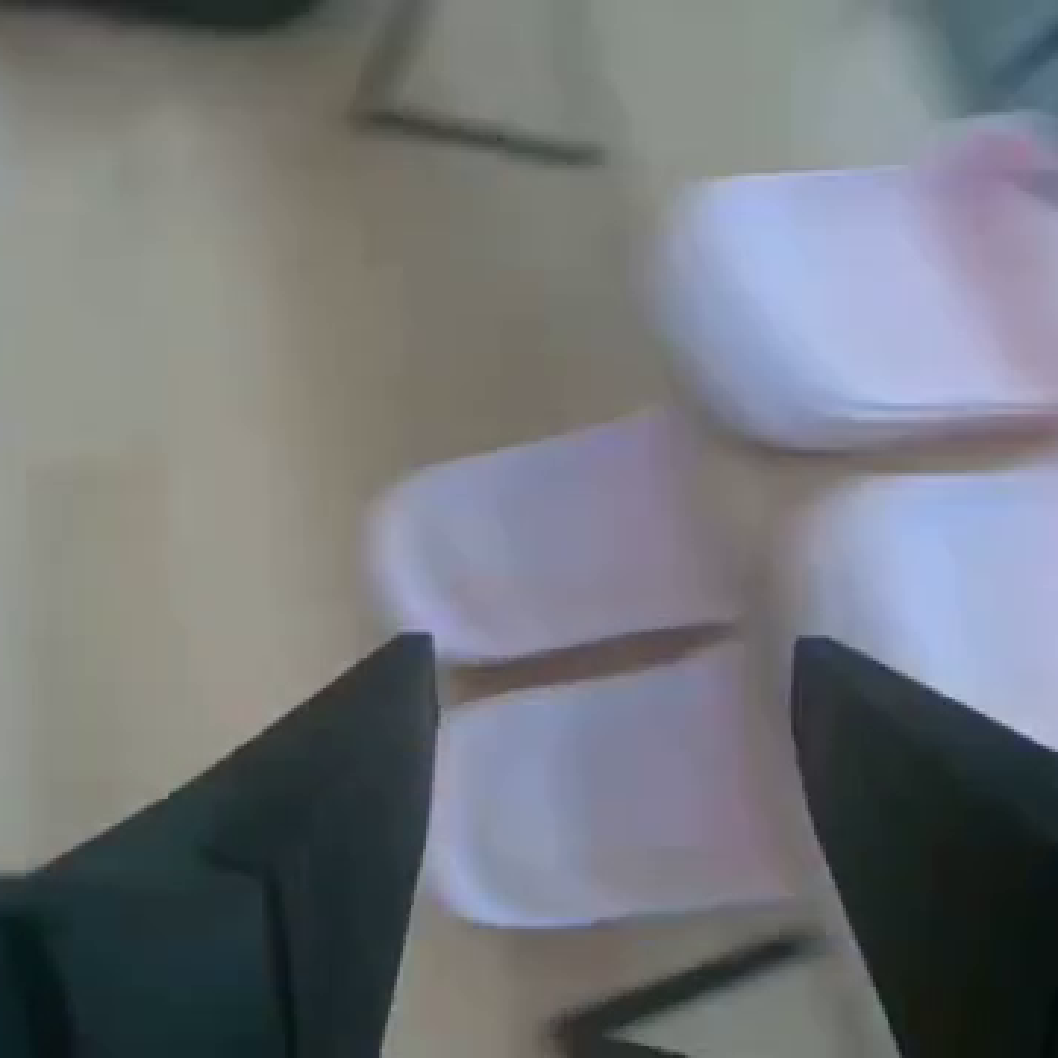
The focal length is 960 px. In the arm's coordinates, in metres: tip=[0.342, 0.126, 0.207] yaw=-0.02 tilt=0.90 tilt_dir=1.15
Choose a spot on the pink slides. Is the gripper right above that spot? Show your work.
Pink slides: pixel (927, 280)
Spot straight below the gripper: (243, 876)
Gap right in the image ≈ 0.144 m
Gap up in the image ≈ 0.160 m
Image right, in the arm's axes = (cos(yaw), sin(yaw)) = (cos(-0.02), sin(-0.02)) = (1.000, -0.020)
Image up, in the arm's axes = (-sin(yaw), cos(yaw)) = (0.020, 1.000)
Move = gap right * image right + gap up * image up = 0.144 * (1.000, -0.020) + 0.160 * (0.020, 1.000) = (0.147, 0.157) m
Goal = tip + move = (0.342, 0.126) + (0.147, 0.157) = (0.489, 0.283) m
Length of the move = sqrt(0.147^2 + 0.157^2) = 0.215 m
Lined up (within 0.02 m)? 0.215 >= 0.02, so no
